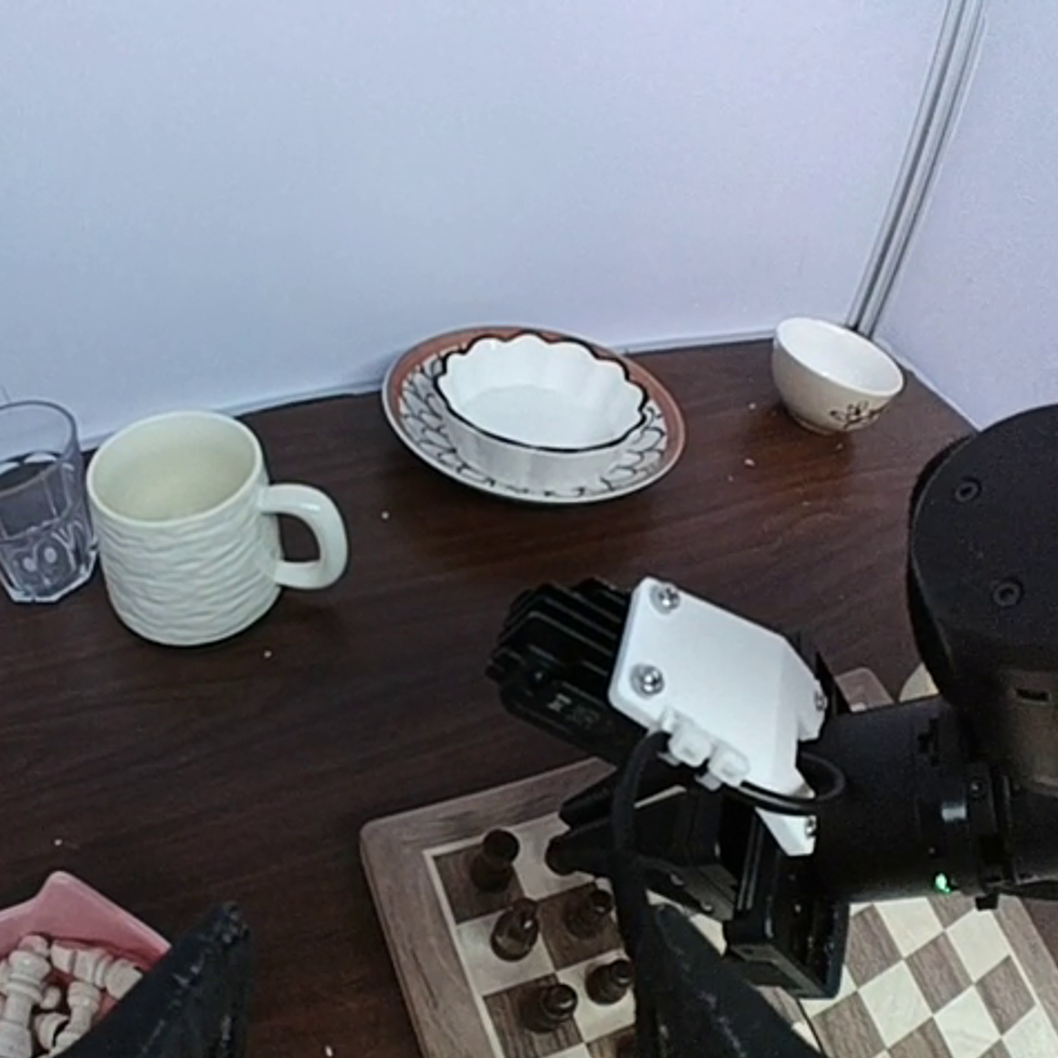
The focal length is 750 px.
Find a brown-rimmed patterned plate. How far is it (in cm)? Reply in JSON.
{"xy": [410, 394], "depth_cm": 50.1}
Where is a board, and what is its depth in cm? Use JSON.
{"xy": [954, 983], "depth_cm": 24.0}
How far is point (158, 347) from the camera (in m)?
0.494
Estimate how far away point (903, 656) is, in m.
0.406
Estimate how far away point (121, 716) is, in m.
0.346
